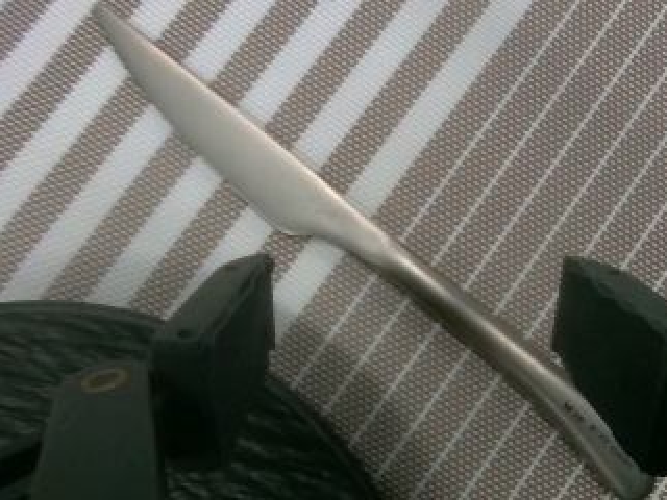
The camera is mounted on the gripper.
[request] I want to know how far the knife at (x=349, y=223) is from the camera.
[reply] It's 0.146 meters away.
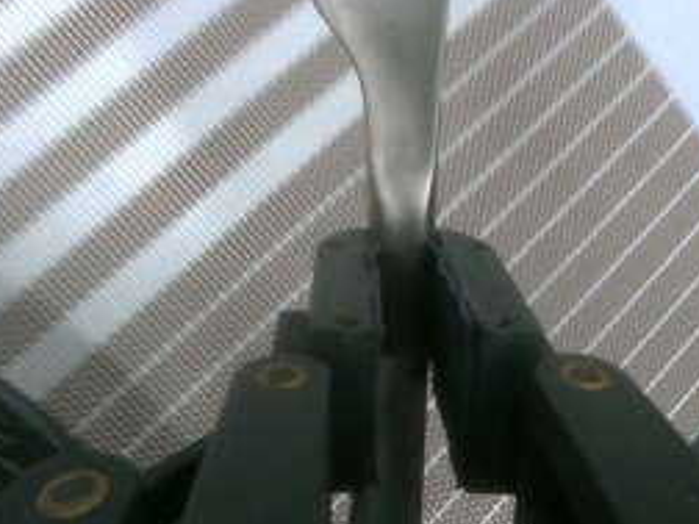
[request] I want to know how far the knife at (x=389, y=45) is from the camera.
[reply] It's 0.089 meters away.
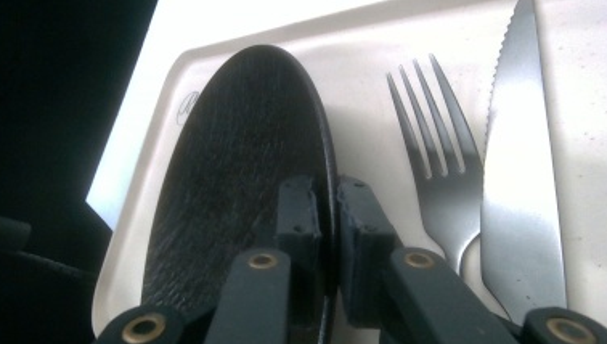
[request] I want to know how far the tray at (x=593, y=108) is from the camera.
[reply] It's 0.103 meters away.
